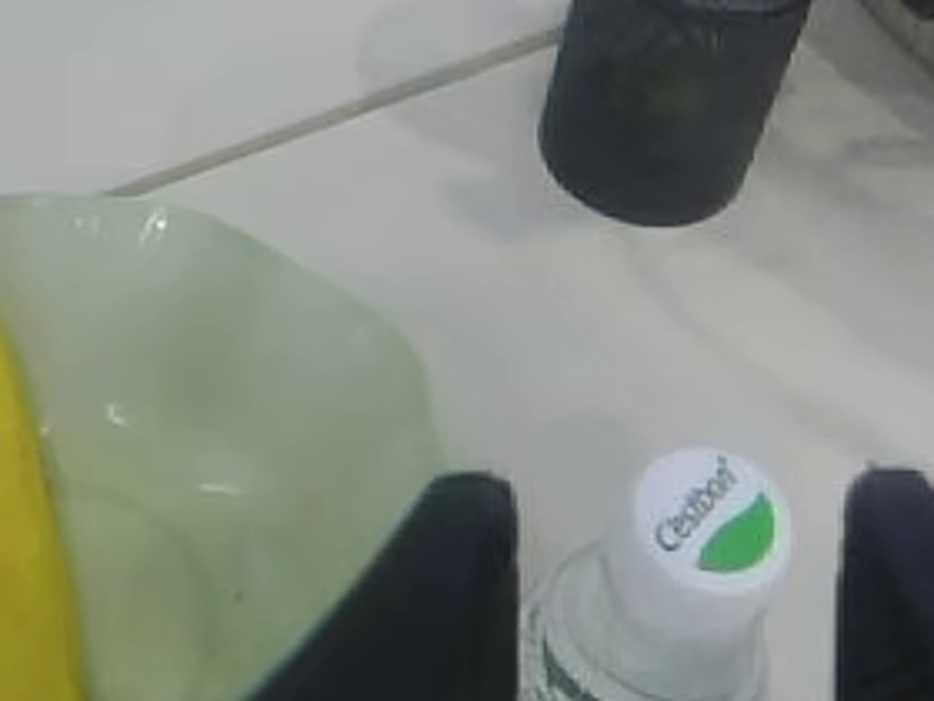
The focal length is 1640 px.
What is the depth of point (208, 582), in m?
0.452
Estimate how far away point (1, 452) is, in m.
0.417
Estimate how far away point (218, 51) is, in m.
0.604
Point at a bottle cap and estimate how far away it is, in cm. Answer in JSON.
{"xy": [695, 549], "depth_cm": 28.9}
